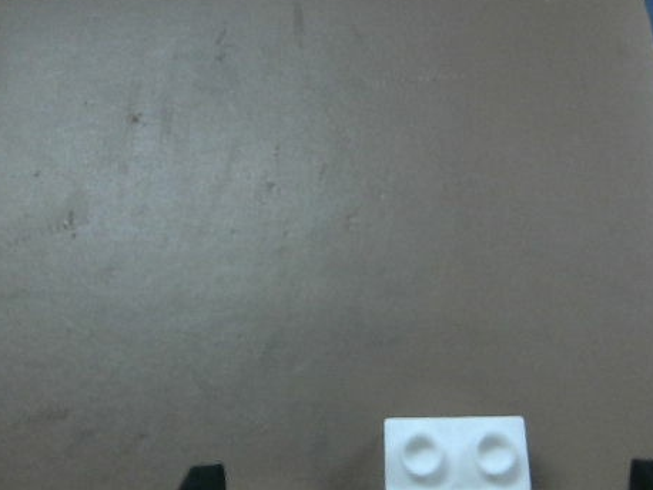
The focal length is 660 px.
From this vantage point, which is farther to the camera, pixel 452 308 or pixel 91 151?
pixel 91 151

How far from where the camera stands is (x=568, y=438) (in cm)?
16.4

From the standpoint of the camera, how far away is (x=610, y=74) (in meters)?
0.204

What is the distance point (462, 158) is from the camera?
196mm

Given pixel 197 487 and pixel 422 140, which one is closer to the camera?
pixel 197 487

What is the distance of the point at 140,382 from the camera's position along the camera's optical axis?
0.586ft

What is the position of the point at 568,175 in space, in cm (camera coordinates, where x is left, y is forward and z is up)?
(-7.1, 19.2, 2.0)

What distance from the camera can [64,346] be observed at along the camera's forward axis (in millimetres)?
184

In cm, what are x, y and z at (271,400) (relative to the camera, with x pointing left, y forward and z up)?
(1.4, 17.4, -4.1)

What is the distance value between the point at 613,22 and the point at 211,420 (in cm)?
17.6

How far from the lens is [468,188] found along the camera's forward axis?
7.58 inches

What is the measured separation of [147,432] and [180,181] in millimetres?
72

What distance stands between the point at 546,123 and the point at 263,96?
3.49 inches

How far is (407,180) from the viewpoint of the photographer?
195mm

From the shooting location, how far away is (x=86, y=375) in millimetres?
181

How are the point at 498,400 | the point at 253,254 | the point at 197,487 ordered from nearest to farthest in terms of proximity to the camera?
1. the point at 197,487
2. the point at 498,400
3. the point at 253,254

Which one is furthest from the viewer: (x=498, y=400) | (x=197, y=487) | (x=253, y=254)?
(x=253, y=254)

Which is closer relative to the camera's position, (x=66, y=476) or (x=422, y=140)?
(x=66, y=476)

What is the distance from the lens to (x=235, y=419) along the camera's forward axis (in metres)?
0.173

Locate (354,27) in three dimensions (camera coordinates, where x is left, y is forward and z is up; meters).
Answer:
(-0.009, 0.218, 0.072)

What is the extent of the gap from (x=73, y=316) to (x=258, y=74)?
9.2 centimetres

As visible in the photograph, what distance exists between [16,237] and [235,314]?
0.069 m

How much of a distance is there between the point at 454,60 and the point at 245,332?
0.108 metres
